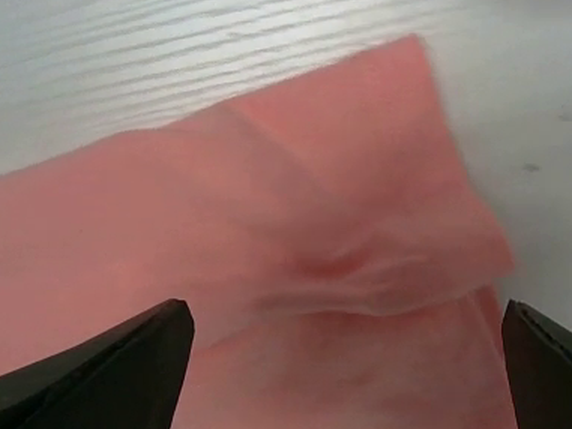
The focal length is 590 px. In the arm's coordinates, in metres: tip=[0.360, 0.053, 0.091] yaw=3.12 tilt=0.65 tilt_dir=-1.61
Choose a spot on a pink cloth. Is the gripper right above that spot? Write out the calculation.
Pink cloth: pixel (308, 210)
Going straight down, the gripper lands at: (352, 245)
Offset right in the image: about -0.016 m
Offset up in the image: about 0.013 m
Image right, in the arm's axes = (cos(yaw), sin(yaw)) = (cos(3.12), sin(3.12)) = (-1.000, 0.022)
Image up, in the arm's axes = (-sin(yaw), cos(yaw)) = (-0.022, -1.000)
Move = offset right * image right + offset up * image up = -0.016 * (-1.000, 0.022) + 0.013 * (-0.022, -1.000) = (0.016, -0.013) m
Goal = tip + move = (0.360, 0.053) + (0.016, -0.013) = (0.376, 0.040) m
Length of the move = sqrt(0.016^2 + (-0.013)^2) = 0.021 m
Lined up (within 0.02 m)? 0.021 >= 0.02, so no
